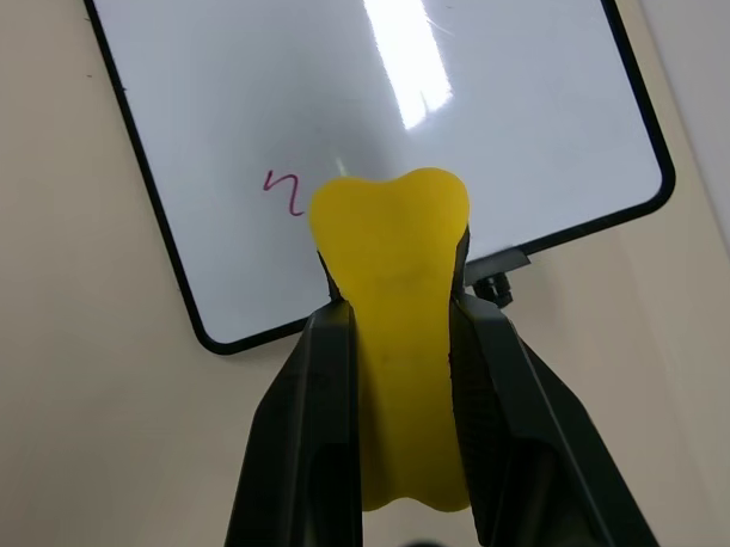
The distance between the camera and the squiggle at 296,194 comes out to 7.7 inches.
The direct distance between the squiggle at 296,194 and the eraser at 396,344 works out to 4.8 inches.
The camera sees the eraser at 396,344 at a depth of 3.4 inches.
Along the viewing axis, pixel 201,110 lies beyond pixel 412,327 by 4.2 inches.
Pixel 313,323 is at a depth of 3.1 inches.
